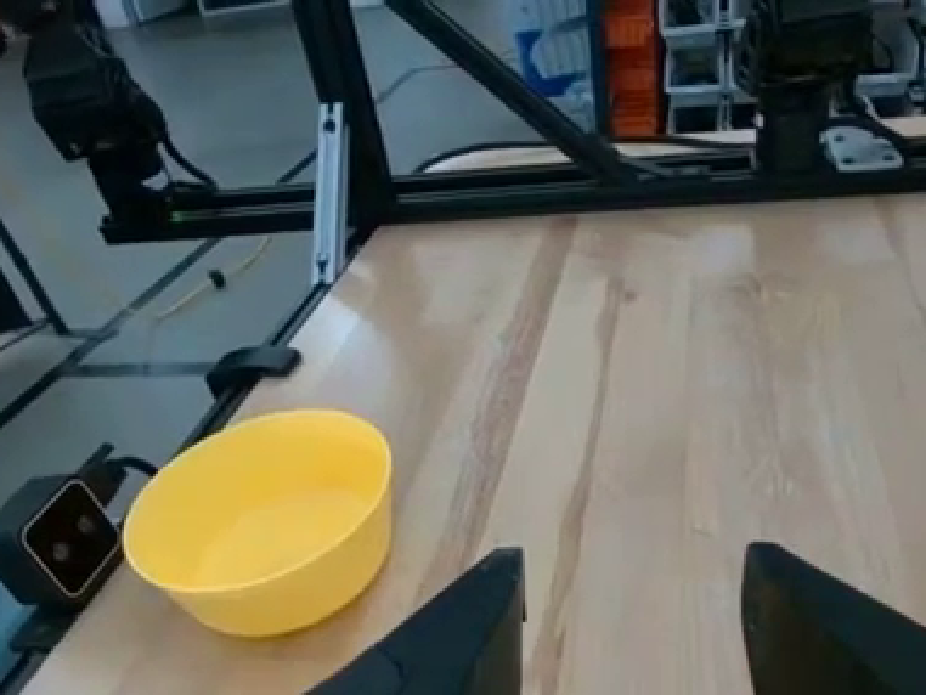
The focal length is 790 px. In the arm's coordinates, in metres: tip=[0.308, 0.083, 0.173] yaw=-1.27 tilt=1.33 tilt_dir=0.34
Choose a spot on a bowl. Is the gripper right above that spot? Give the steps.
Bowl: at (258, 523)
Spot straight below the gripper: below the picture
Offset right in the picture ≈ -0.185 m
Offset up in the picture ≈ 0.222 m
Picture right, in the arm's axes = (cos(yaw), sin(yaw)) = (cos(-1.27), sin(-1.27)) = (0.296, -0.955)
Picture up, in the arm's axes = (-sin(yaw), cos(yaw)) = (0.955, 0.296)
Move = offset right × picture right + offset up × picture up = -0.185 × (0.296, -0.955) + 0.222 × (0.955, 0.296) = (0.157, 0.242) m
Goal = tip + move = (0.308, 0.083) + (0.157, 0.242) = (0.465, 0.325) m
Length of the move = √(0.157² + 0.242²) = 0.288 m
Lined up (within 0.02 m)? 0.288 ≥ 0.02, so no
